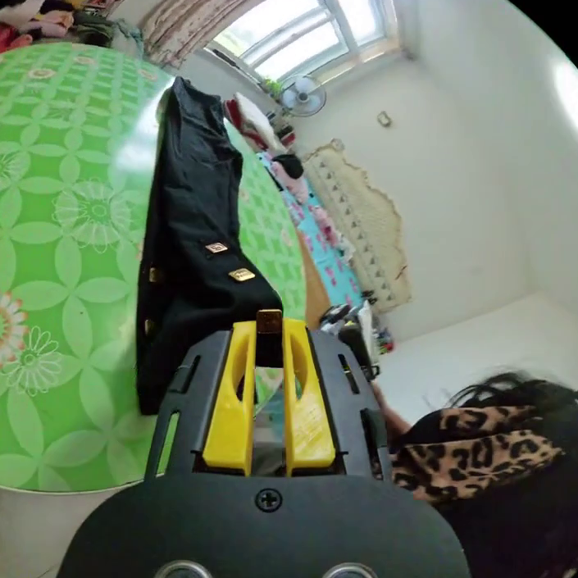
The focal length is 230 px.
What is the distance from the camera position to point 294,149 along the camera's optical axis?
2.951 meters

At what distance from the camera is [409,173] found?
7.958 ft

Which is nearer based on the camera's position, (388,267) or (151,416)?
(151,416)

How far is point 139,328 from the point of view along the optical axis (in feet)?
0.745

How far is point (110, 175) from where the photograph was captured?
0.263m

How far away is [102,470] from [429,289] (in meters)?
3.173

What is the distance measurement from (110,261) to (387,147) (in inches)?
123.83

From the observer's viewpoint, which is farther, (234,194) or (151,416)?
(234,194)

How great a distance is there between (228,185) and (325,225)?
209.3cm

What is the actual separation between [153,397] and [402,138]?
327.8 centimetres

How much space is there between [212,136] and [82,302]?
550mm

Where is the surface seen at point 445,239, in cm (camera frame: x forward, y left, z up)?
(242.8, -187.0, 63.5)

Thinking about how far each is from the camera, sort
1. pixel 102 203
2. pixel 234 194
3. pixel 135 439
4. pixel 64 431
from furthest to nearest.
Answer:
pixel 234 194 > pixel 102 203 > pixel 135 439 > pixel 64 431

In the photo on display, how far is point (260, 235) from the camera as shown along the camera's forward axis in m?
0.557

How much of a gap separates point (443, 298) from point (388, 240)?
0.998m

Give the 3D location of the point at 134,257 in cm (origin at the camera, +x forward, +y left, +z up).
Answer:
(25.8, 19.9, 4.8)

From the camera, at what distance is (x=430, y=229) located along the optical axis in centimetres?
248.6

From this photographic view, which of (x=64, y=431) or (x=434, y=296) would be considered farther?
(x=434, y=296)

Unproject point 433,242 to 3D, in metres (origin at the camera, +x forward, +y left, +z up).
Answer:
(2.504, -1.735, 0.602)

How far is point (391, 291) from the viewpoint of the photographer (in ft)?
9.055

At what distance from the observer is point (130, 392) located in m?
0.190

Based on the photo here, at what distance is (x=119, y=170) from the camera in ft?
0.915

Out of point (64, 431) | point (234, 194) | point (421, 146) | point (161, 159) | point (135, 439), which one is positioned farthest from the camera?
point (421, 146)
